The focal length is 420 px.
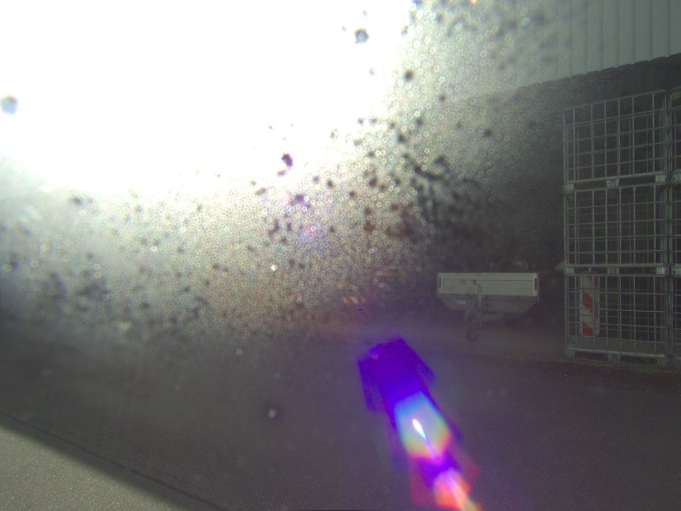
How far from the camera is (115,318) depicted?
1100 centimetres

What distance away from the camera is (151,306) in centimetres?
1248

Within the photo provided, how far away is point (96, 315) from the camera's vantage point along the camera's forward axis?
11110mm

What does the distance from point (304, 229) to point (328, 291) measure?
2.04m

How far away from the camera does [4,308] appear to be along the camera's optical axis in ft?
44.7

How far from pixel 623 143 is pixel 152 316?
34.4ft

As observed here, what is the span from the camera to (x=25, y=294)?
15.6m

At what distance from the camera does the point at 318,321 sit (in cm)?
976

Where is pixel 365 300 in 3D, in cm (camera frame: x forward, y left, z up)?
(901, -55, -94)

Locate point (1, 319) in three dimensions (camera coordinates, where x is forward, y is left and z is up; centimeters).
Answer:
(1122, 922, -166)

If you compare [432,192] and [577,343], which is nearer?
[577,343]

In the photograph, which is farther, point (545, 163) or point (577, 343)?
point (545, 163)

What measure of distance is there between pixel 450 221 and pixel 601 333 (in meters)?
14.9

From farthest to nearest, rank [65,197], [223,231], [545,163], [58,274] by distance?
[223,231]
[65,197]
[58,274]
[545,163]

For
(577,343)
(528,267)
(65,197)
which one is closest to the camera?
(577,343)

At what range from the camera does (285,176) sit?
1745 centimetres

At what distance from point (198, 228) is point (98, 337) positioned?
78.7 ft

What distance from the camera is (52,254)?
1807 cm

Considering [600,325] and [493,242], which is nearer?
[600,325]

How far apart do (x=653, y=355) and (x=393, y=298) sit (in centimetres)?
544

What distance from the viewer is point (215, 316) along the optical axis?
1102 centimetres

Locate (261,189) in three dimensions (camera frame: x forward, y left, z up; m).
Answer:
(19.84, 3.76, 2.99)

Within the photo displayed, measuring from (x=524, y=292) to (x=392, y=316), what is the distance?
381 centimetres
